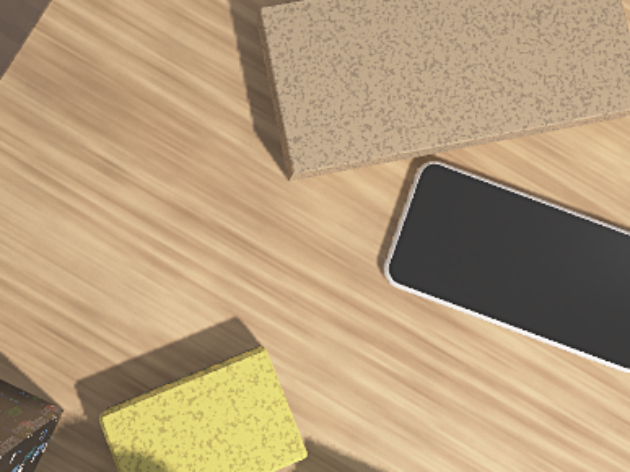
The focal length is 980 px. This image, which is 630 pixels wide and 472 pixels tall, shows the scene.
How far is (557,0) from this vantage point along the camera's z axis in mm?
538

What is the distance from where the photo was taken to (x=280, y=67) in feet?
1.706

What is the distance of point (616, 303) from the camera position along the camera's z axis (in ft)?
1.829

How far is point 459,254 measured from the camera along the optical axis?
550 millimetres

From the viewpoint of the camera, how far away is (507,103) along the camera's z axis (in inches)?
20.93

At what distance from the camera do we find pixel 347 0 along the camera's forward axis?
1.726 feet

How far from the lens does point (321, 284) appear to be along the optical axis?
0.549 m

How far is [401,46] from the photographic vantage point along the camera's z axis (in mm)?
528
